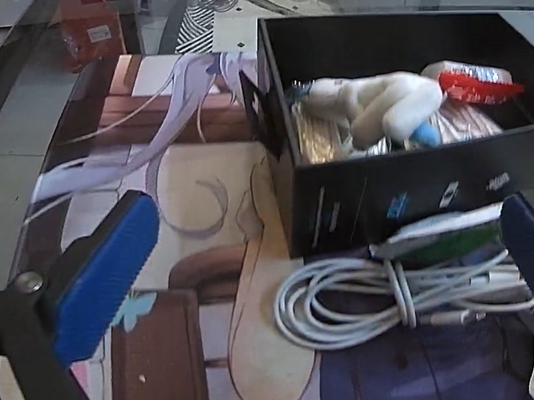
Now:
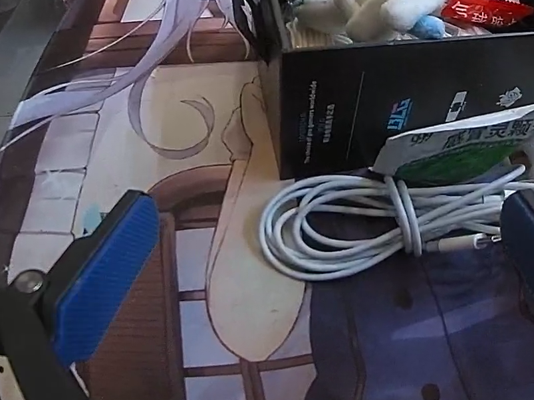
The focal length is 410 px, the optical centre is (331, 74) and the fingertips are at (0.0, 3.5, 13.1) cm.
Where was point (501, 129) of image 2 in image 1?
[487, 223]
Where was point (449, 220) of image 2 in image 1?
[440, 300]
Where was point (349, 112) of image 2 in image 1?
[353, 207]
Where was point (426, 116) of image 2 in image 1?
[421, 205]
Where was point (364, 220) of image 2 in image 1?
[367, 297]
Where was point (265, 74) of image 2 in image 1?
[274, 162]
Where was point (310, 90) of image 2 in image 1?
[319, 194]
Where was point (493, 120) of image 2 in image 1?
[480, 218]
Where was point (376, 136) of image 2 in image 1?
[377, 225]
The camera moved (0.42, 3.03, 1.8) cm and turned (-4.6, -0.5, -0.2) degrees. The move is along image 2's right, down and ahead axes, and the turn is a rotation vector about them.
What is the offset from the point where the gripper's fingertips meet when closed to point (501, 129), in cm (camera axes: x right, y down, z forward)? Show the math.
In image 1: (487, 223)
Lens distortion: too large to triangulate
Estimated depth ≈ 14.6 cm
Right of the camera ≈ 6.5 cm
Down from the camera ≈ 2.1 cm
From the fingertips = (right, down, depth) - fingertips = (6.5, 2.1, 14.6) - (0.0, 3.5, 13.1) = (6.5, -1.4, 1.5) cm
Between the fingers? no
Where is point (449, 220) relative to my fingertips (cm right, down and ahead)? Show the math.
In image 1: (440, 300)
Lens distortion: too large to triangulate
Estimated depth ≈ 14.4 cm
Right of the camera ≈ 4.5 cm
Down from the camera ≈ 5.6 cm
From the fingertips = (right, down, depth) - fingertips = (4.5, 5.6, 14.4) - (0.0, 3.5, 13.1) = (4.5, 2.1, 1.3) cm
Between the fingers? no
